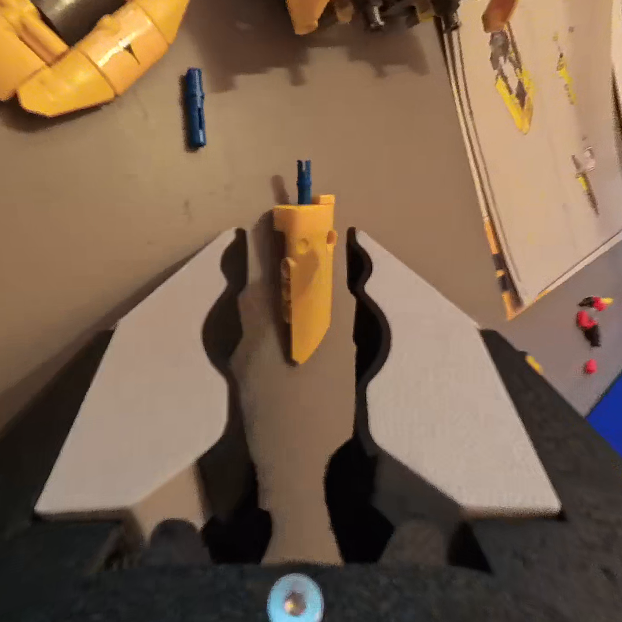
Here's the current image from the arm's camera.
What distance is the point at (x=152, y=408) from the camera at?
A) 3.1 inches
B) 2.0 inches
C) 4.8 inches
A) 3.1 inches
the depth at the point at (x=144, y=559)?
A) 2.6 inches
B) 1.3 inches
A) 2.6 inches
At what distance from the camera does the point at (x=411, y=222) appear?
A) 8.2 inches
B) 5.2 inches
C) 3.3 inches
A) 8.2 inches
ok so the point at (x=600, y=174) and the point at (x=314, y=361), which one is further away from the camera in this shot
A) the point at (x=314, y=361)
B) the point at (x=600, y=174)
B) the point at (x=600, y=174)
Depth check: which is nearer the camera, the point at (x=124, y=409) or the point at (x=238, y=33)?
A) the point at (x=124, y=409)
B) the point at (x=238, y=33)
A) the point at (x=124, y=409)
In the actual world, the point at (x=144, y=559) is how far from the point at (x=411, y=222)?
A) 12.3 inches
B) 2.2 inches
C) 6.9 inches
D) 3.9 inches
C) 6.9 inches
